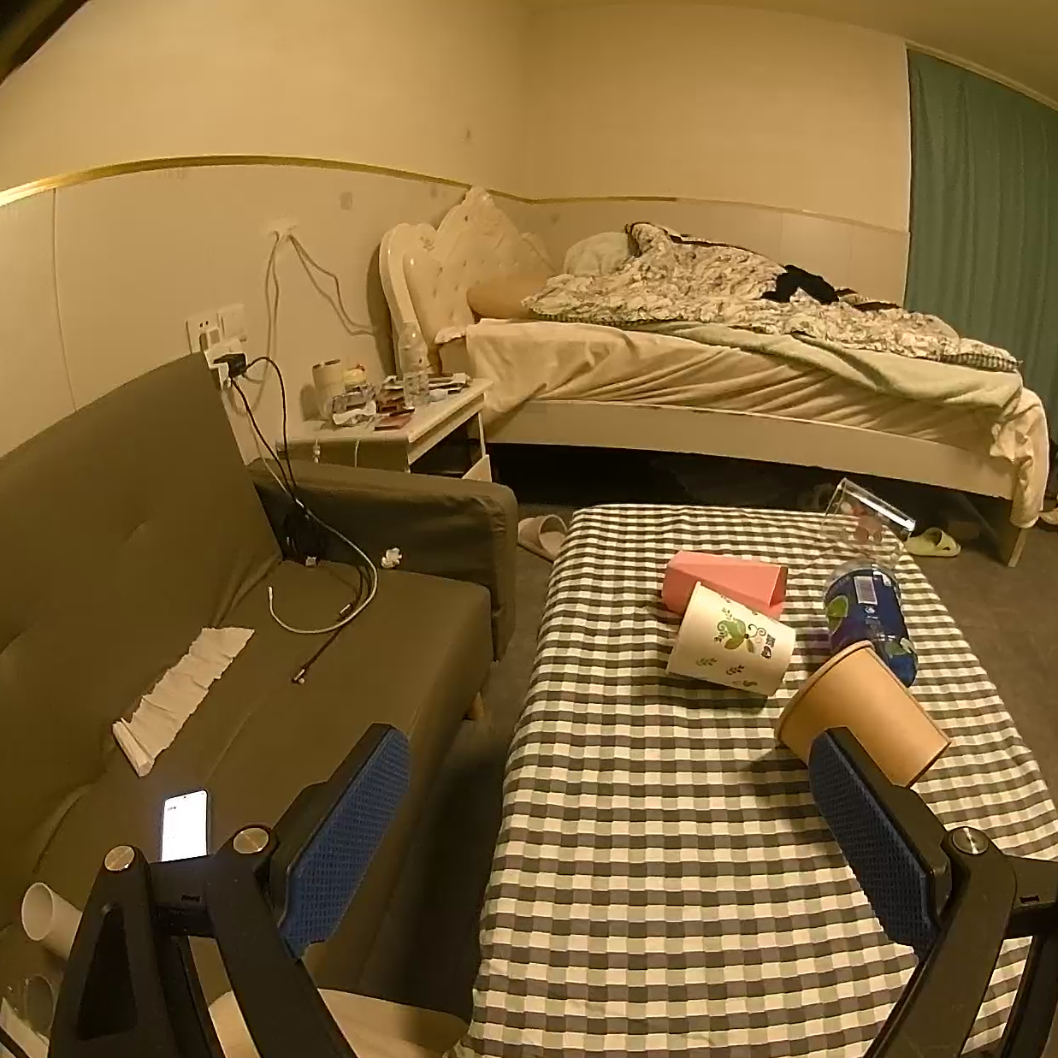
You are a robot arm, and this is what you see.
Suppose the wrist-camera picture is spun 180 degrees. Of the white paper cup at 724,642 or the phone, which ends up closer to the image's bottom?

the white paper cup

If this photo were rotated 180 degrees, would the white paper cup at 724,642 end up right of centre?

no

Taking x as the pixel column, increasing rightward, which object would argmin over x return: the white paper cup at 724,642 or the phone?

the phone

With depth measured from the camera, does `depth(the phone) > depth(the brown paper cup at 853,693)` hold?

yes

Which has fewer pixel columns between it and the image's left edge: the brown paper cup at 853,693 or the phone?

the phone

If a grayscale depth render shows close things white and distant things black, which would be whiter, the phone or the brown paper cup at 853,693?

the brown paper cup

